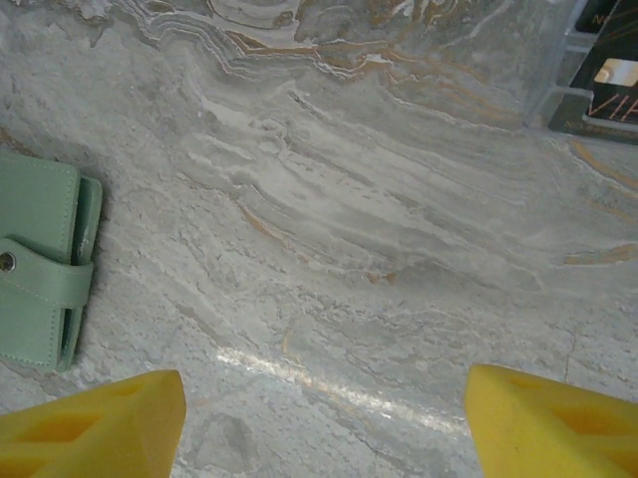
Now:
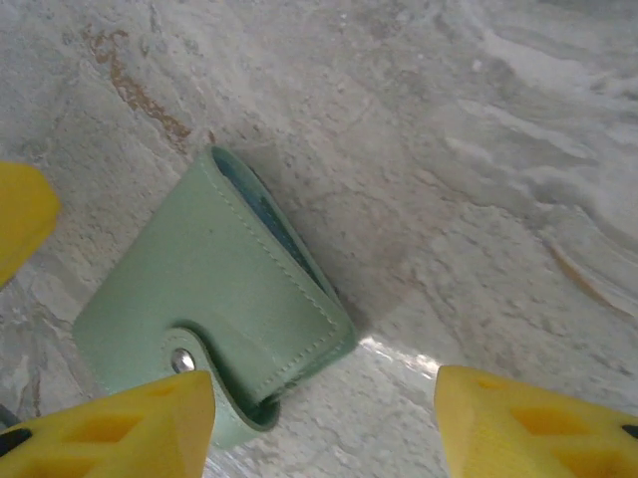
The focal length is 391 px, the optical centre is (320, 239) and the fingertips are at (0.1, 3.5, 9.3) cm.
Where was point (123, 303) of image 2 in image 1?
out of view
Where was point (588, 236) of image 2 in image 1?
[258, 200]
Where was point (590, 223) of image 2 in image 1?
[258, 193]
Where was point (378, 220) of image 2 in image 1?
[159, 204]
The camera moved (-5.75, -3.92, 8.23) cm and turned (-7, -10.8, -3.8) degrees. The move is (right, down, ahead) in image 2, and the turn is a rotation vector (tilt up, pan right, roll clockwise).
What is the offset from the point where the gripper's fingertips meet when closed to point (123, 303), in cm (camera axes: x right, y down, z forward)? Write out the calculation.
Same point in image 1: out of view, so can't triangulate
Depth: about 13.9 cm
Right of the camera = (x - centre x) * depth / focal length = (123 - 320) * 13.9 / 391 = -7.0 cm
Down from the camera = (y - centre y) * depth / focal length = (303 - 239) * 13.9 / 391 = 2.3 cm
From the fingertips = (right, down, depth) - fingertips = (-7.0, 2.3, 13.9) - (0.1, 3.5, 9.3) = (-7.1, -1.2, 4.6) cm
Is that point where the fingertips would close? no
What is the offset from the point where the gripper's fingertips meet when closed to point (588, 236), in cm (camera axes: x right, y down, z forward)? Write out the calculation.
Same point in image 1: (258, 200)
Lens distortion: small
Without the rotation = (258, 200) rotated by (7, 10.8, 3.8) degrees = (336, 150)
Shift in x = 336 - 588 = -252 px
Pixels from centre = 336 - 320 = 16 px
Depth = (focal length * move right - pixels from centre * move ahead) / shift = (391 * (-5.75) - 16 * 8.23) / (-252) = (-2248.25 - 131.68) / (-252) = -2379.93 / (-252) = 9.4 cm
Right of the camera = (x - centre x) * depth / focal length = (588 - 320) * 9.4 / 391 = 6.4 cm
Down from the camera = (y - centre y) * depth / focal length = (236 - 239) * 9.4 / 391 = -0.1 cm
From the fingertips = (right, down, depth) - fingertips = (6.4, -0.1, 9.4) - (0.1, 3.5, 9.3) = (6.3, -3.6, 0.1) cm
Is that point where the fingertips would close? no
